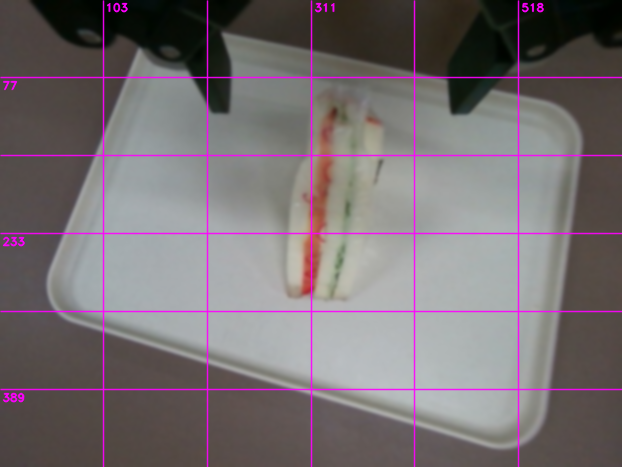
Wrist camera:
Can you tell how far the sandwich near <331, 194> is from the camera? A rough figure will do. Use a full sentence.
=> The picture puts the sandwich near <331, 194> at a depth of 0.23 metres.
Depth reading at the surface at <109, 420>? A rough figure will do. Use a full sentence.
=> The z-distance from the camera to the surface at <109, 420> is 0.28 metres.
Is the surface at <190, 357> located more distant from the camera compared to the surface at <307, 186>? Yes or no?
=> yes
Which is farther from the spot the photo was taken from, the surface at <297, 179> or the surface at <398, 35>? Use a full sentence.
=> Between the surface at <297, 179> and the surface at <398, 35>, the greater distance from the camera belongs to the surface at <398, 35>.
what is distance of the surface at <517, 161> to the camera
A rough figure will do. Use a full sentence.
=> The depth of the surface at <517, 161> is 0.30 metres.
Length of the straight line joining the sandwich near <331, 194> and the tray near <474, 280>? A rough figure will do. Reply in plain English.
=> Straight-line distance, the sandwich near <331, 194> to the tray near <474, 280>: 0.14 metres.
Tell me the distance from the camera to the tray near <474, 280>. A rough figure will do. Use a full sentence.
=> The depth at the tray near <474, 280> is 0.29 metres.
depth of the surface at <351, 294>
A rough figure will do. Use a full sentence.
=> From the viewpoint of this photo, the surface at <351, 294> is 0.29 metres away.
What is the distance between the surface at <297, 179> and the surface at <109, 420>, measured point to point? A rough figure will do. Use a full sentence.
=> The surface at <297, 179> and the surface at <109, 420> are 0.23 metres apart.
